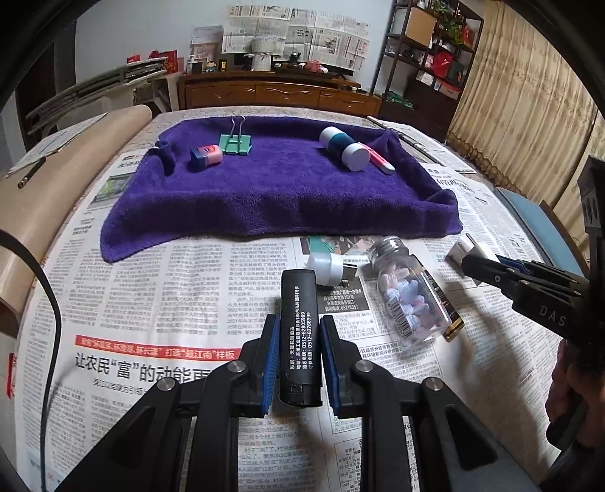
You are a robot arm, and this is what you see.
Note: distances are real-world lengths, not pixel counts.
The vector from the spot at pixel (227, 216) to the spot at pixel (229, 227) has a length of 10 mm.
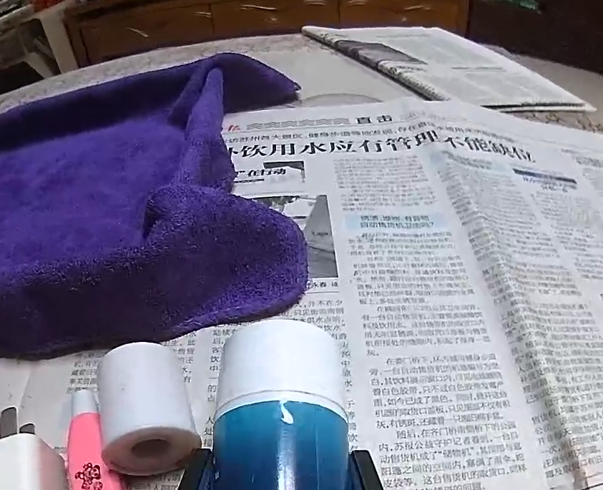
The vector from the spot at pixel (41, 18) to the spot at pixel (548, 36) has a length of 2476 mm.
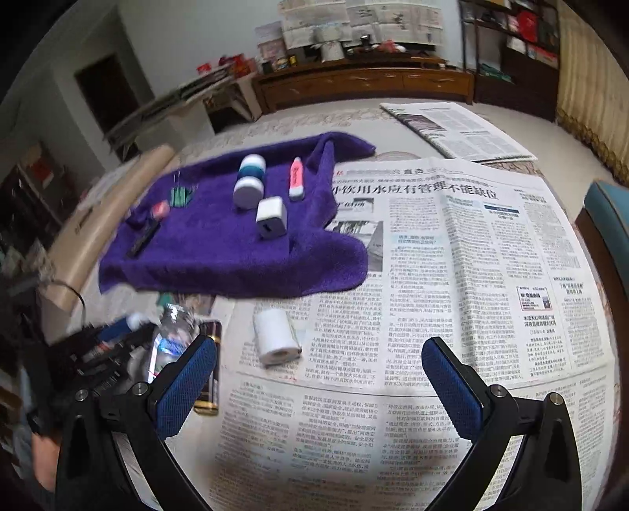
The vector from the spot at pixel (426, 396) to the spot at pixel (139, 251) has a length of 384 mm.
